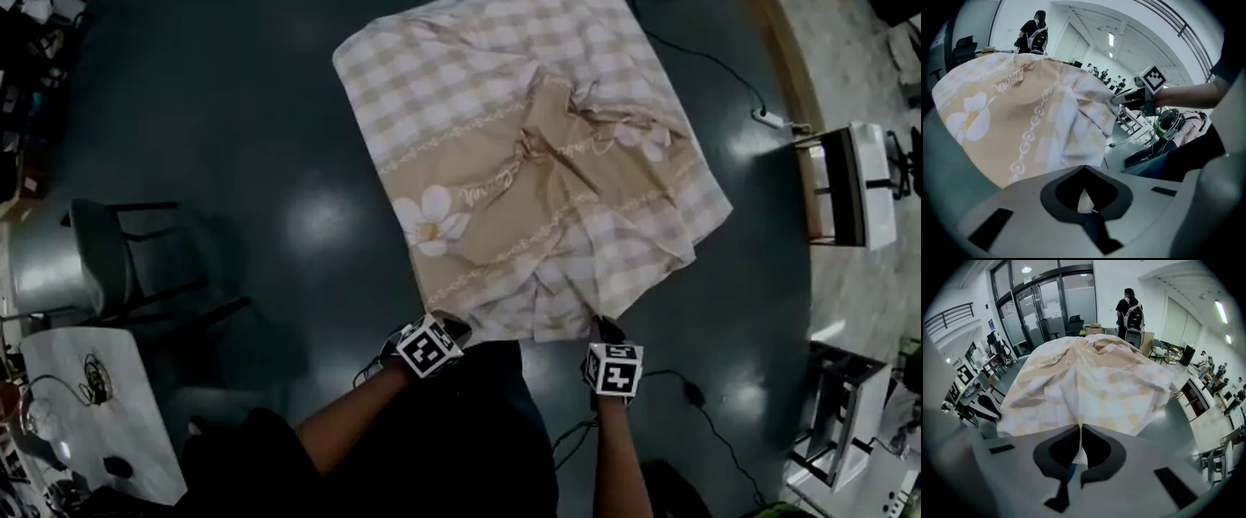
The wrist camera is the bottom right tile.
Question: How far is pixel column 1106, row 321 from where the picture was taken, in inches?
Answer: 69.9 in or so.

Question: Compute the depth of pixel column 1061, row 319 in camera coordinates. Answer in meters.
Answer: Pixel column 1061, row 319 sits about 1.927 m away.

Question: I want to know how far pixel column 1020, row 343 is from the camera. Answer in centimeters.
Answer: The camera is 245.1 cm from pixel column 1020, row 343.

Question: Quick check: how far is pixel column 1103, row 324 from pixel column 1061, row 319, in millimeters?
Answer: Close to 1326 mm.

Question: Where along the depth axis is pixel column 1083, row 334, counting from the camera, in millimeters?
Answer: About 1998 mm.

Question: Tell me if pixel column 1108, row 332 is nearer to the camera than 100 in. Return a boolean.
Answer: True

